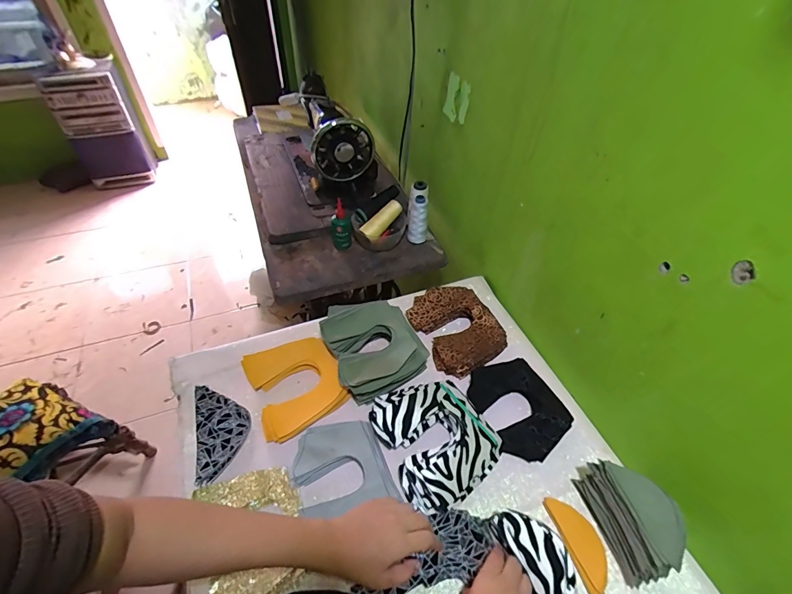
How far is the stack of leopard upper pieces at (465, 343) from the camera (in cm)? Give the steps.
Edge pixels: (432, 287), (480, 367)
Physical span ≈ 17.3 cm
Span in pixels = sqrt((480 - 432)^2 + (367 - 287)^2) = 93 px
Focal length ≈ 390 px
Depth = focal length * physical span / span in pixels = 390 * 17.3 / 93 = 72.5 cm
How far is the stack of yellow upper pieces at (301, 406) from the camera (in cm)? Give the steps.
Edge pixels: (264, 350), (292, 437)
Physical span ≈ 15.0 cm
Span in pixels = sqrt((292 - 264)^2 + (437 - 350)^2) = 91 px
Depth = focal length * physical span / span in pixels = 390 * 15.0 / 91 = 64.3 cm
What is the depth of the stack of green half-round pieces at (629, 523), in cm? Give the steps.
Edge pixels: (602, 460), (665, 577)
Physical span ≈ 16.9 cm
Span in pixels = sqrt((665 - 602)^2 + (577 - 460)^2) = 133 px
Depth = focal length * physical span / span in pixels = 390 * 16.9 / 133 = 49.6 cm
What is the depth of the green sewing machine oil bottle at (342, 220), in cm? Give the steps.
Edge pixels: (338, 197), (338, 250)
Physical span ≈ 11.8 cm
Span in pixels = 250 - 197 = 53 px
Depth = focal length * physical span / span in pixels = 390 * 11.8 / 53 = 86.8 cm
